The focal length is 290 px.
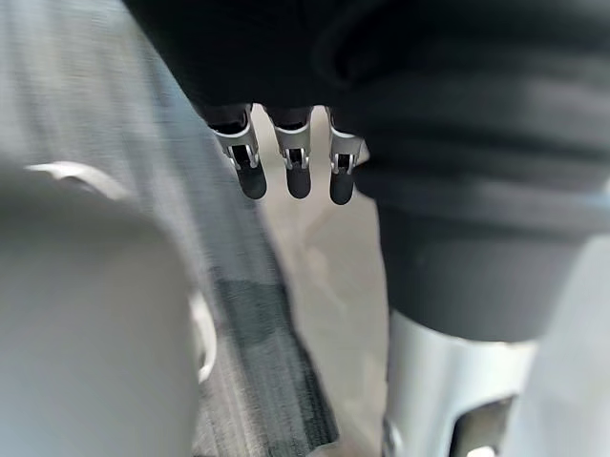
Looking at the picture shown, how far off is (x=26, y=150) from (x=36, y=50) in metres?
0.177

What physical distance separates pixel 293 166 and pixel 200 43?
0.378 feet

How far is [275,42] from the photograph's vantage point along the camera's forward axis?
0.062 metres

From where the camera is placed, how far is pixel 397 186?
0.062 m

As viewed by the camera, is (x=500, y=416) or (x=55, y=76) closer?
(x=500, y=416)

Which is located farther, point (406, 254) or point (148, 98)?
point (148, 98)

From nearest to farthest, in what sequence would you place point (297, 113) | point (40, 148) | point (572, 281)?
point (297, 113), point (572, 281), point (40, 148)

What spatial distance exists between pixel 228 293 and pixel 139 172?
0.259m

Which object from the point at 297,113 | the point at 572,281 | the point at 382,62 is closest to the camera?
the point at 382,62

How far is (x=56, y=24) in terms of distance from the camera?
1.645 feet

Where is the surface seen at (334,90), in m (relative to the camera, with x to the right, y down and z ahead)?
(0.007, -0.032, 0.069)

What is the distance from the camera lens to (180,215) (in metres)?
0.521

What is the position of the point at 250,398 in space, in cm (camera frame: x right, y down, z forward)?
(-10.0, 31.4, 52.7)

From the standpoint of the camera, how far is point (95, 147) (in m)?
0.490

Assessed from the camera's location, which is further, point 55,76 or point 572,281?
point 55,76

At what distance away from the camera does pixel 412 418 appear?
7.1 cm

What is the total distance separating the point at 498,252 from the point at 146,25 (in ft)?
0.301

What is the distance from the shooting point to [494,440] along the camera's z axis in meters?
0.066

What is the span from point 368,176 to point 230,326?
1.712 feet

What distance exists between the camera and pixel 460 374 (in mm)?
66

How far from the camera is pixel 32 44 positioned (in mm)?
491

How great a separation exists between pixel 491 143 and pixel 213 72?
66mm

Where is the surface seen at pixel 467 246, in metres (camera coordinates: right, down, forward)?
(0.034, 0.004, 0.060)
